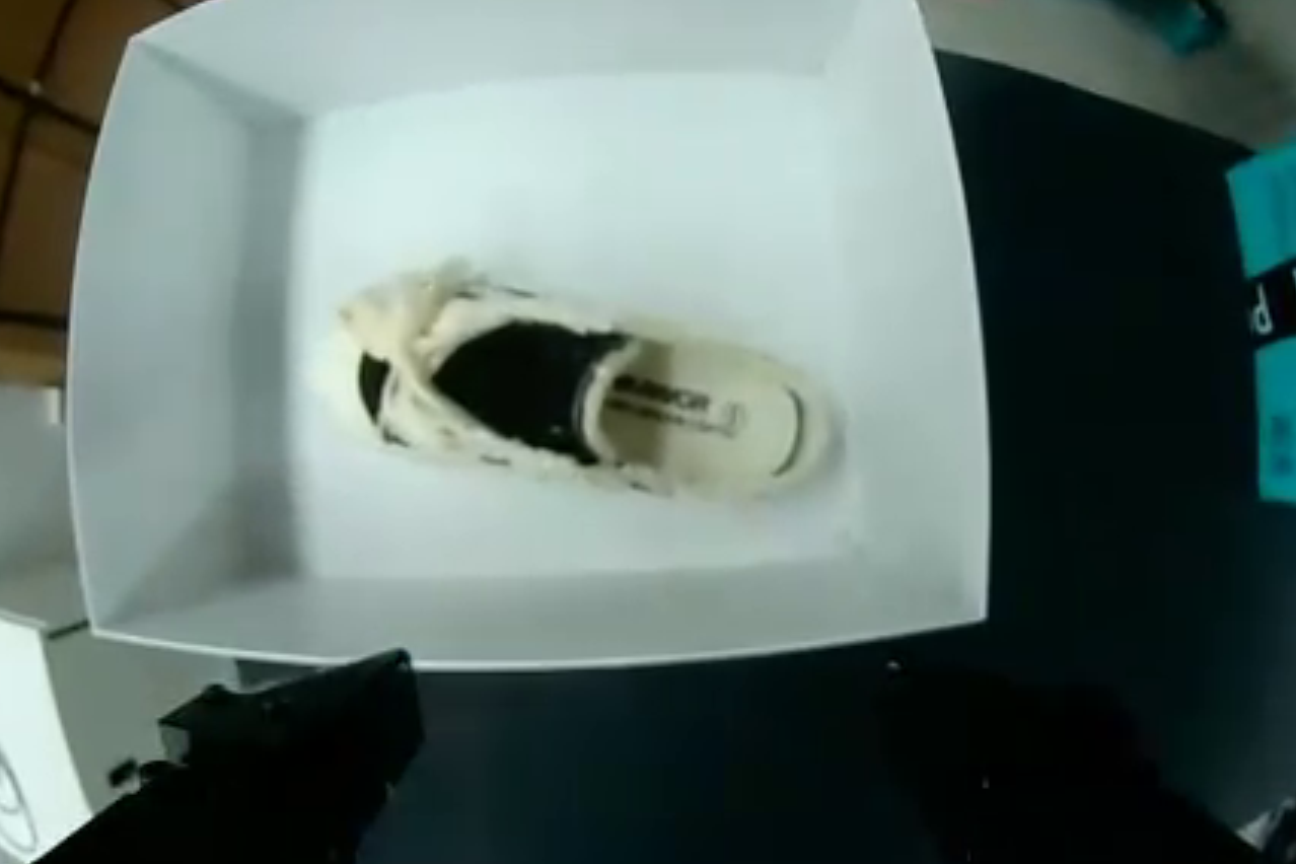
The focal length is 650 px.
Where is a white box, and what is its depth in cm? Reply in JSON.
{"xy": [637, 111], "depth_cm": 34.0}
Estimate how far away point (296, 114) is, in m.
0.33
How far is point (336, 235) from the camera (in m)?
0.34
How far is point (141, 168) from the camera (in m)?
0.23
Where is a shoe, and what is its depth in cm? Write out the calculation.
Pixel: (460, 369)
Opposite edges: (553, 477), (600, 316)
Size in the image = √((600 - 553)² + (477 - 316)²) = 168 px
Physical size ≈ 7.3 cm
Depth = focal length × physical size / size in the image = 650 × 7.3 / 168 = 28.2 cm
